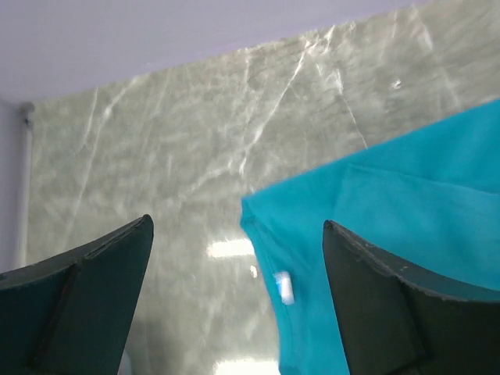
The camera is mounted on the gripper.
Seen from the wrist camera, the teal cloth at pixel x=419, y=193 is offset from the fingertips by 16.5 cm to the right.
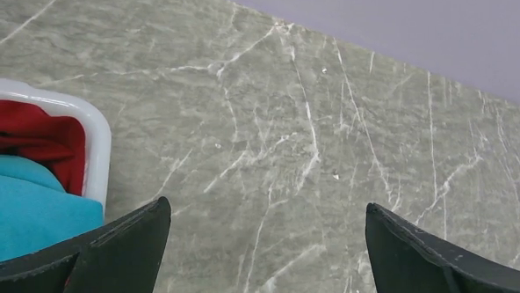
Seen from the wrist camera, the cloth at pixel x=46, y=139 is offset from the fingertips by 17.6 cm to the left.
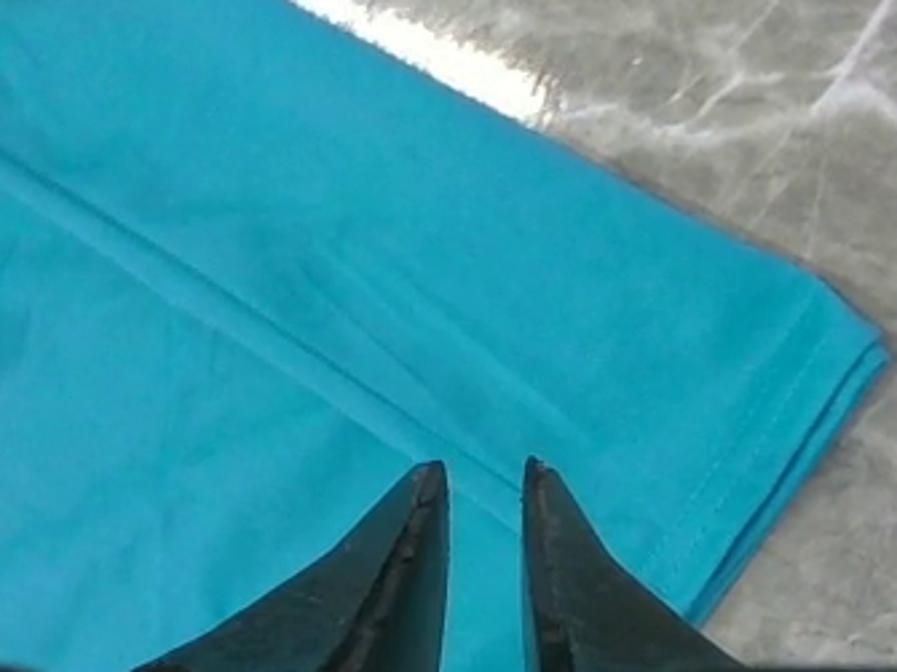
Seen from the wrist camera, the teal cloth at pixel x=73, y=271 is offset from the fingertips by 12.8 cm to the left.
